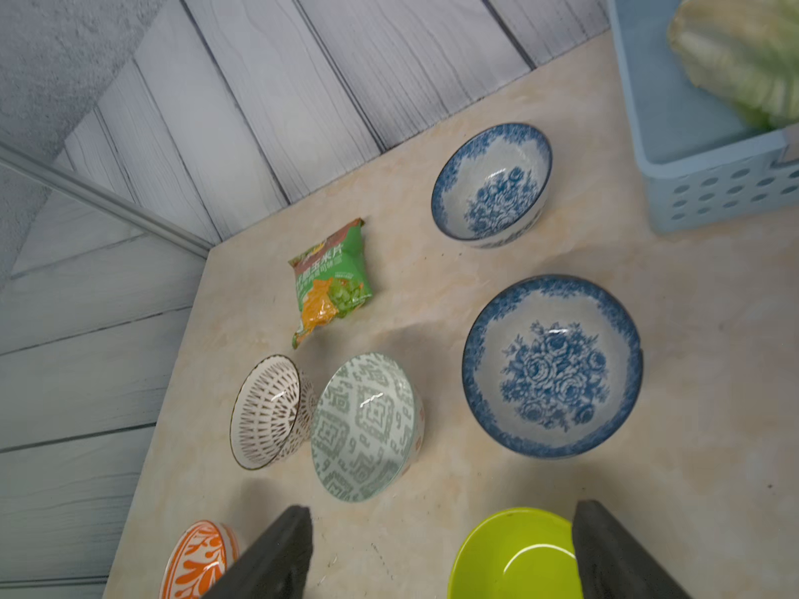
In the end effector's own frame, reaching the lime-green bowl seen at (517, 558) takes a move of 5 cm right, 16 cm down and 7 cm forward.
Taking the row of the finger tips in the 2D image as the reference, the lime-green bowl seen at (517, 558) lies below it.
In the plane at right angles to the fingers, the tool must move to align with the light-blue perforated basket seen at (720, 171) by 16 cm right and 7 cm up.
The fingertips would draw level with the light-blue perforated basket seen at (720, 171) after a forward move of 14 cm.
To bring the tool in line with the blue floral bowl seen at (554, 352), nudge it right.
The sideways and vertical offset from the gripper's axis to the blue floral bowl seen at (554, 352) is 9 cm right and 6 cm down.
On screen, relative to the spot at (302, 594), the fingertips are higher.
